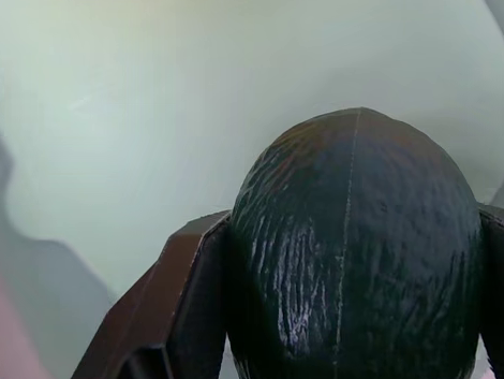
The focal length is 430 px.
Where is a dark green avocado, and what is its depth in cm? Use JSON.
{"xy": [354, 249], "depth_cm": 6.5}
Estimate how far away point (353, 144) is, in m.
0.076
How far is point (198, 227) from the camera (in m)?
0.080
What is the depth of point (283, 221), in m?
0.071
